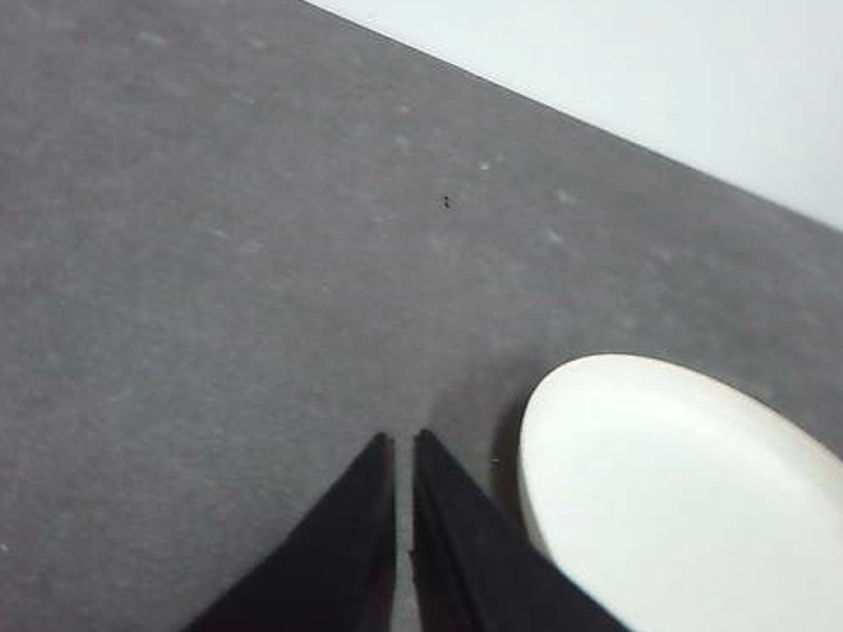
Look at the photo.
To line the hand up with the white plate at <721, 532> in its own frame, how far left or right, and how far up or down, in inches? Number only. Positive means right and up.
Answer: [5.2, -6.0]
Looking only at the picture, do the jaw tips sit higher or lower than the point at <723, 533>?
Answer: higher
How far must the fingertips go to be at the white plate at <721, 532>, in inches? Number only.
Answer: 10.4
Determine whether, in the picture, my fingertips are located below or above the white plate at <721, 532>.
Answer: above
